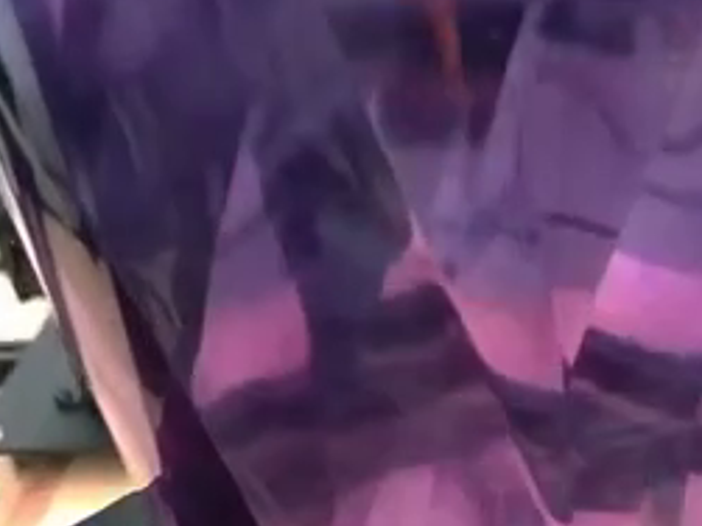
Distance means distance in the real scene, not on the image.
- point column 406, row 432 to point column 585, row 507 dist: 15mm
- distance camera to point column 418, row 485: 68mm
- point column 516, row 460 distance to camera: 66mm
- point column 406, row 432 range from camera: 67mm
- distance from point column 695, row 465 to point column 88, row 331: 48mm
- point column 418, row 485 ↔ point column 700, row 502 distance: 22mm
